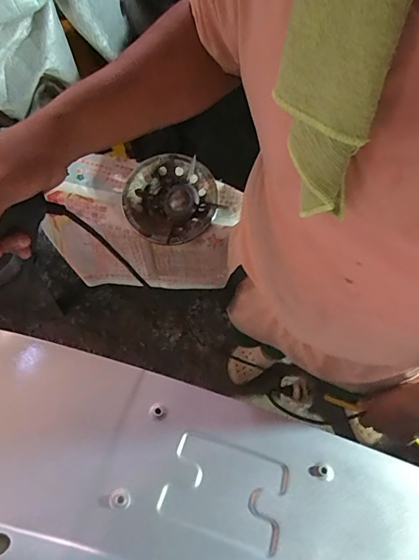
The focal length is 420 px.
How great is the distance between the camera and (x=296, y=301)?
0.458 metres

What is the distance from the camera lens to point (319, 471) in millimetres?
534

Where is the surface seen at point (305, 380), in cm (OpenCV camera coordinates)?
(18.7, 19.5, 81.0)

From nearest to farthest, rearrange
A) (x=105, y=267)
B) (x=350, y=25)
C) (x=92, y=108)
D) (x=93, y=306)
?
(x=350, y=25), (x=92, y=108), (x=105, y=267), (x=93, y=306)

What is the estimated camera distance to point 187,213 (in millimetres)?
899

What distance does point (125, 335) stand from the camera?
150.2cm

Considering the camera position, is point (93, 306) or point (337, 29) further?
point (93, 306)

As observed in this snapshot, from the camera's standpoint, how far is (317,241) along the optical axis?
0.365 m

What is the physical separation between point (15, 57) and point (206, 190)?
945 millimetres

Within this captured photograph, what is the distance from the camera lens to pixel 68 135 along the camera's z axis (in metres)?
0.365

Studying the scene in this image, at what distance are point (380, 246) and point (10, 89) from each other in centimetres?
154.3

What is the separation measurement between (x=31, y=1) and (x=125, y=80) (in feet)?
3.764

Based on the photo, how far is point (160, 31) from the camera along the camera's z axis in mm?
417

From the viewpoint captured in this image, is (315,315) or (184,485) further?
(184,485)

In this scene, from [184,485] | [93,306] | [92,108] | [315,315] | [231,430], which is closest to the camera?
[92,108]

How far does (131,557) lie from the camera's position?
441 millimetres

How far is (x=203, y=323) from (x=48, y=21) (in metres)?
1.086

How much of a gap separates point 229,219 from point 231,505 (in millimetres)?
572

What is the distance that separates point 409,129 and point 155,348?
1.321 meters

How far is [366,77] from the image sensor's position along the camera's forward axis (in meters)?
0.210

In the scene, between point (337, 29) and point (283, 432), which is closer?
point (337, 29)

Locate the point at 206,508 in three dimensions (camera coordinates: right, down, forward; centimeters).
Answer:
(-0.3, 26.8, 49.0)

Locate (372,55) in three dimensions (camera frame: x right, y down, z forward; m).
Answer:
(0.080, -0.109, 0.204)
